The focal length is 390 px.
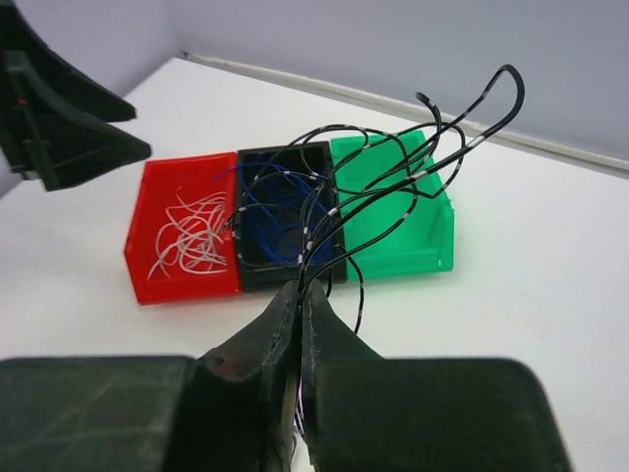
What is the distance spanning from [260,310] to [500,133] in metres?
0.462

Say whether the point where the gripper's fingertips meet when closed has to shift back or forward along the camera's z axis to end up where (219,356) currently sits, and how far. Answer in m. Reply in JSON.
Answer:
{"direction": "back", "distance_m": 0.072}

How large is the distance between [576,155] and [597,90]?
9.5cm

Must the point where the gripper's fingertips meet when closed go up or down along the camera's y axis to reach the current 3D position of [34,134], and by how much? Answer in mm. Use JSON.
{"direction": "up", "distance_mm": 91}

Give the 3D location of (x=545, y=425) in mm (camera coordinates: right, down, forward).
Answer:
(18, 15, 31)

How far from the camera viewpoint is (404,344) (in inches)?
16.60

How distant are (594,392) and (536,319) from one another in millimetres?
85

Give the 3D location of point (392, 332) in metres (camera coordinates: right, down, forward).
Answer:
(0.084, 0.104, 0.430)

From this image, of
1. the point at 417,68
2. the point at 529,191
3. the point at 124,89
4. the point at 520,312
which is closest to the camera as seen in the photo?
the point at 520,312

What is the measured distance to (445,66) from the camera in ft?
1.915

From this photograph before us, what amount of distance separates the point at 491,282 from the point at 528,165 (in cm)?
21.2

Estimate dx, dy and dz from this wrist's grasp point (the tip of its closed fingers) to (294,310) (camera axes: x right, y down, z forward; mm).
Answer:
(-1, 1, -39)

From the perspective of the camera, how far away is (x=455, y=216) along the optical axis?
0.515m

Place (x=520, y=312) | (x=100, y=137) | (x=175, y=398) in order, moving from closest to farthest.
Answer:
(x=175, y=398) → (x=100, y=137) → (x=520, y=312)

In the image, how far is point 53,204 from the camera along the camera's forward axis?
58.2 centimetres

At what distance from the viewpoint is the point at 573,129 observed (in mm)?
562

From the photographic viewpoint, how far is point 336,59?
669 mm

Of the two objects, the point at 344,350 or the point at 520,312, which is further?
the point at 520,312

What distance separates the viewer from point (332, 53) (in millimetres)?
663

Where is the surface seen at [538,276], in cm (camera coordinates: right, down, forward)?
(26.2, 4.5, 45.5)

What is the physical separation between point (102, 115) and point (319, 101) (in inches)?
15.85

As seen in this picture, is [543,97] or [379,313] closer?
[379,313]

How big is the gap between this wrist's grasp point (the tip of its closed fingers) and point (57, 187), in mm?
249

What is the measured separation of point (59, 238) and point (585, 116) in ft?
2.494

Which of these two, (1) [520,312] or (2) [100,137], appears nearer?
(2) [100,137]

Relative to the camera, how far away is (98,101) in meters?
0.342

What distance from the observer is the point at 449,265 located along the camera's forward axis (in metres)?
0.437
